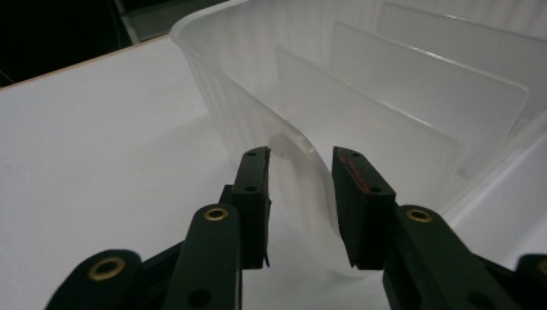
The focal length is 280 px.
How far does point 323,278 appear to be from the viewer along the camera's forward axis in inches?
5.47

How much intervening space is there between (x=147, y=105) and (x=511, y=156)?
0.289m

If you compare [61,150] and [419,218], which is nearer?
[419,218]

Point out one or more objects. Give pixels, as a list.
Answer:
- container (413,97)

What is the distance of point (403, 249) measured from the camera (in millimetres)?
63

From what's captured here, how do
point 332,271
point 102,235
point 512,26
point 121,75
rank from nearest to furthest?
1. point 332,271
2. point 102,235
3. point 512,26
4. point 121,75

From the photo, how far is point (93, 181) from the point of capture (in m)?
0.200

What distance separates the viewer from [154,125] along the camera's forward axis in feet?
0.783

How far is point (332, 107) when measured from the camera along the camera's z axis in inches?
6.28

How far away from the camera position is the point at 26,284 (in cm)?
15.1

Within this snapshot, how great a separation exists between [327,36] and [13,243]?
244 mm

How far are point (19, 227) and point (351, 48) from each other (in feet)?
0.813

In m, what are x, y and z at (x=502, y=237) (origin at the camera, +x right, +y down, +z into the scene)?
(0.120, 0.043, 0.145)

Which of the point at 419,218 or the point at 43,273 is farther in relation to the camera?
the point at 43,273

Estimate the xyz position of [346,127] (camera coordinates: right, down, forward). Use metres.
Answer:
(0.041, -0.016, 0.157)

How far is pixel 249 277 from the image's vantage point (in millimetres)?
143

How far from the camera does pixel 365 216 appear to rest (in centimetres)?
7.3

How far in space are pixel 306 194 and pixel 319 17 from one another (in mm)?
151
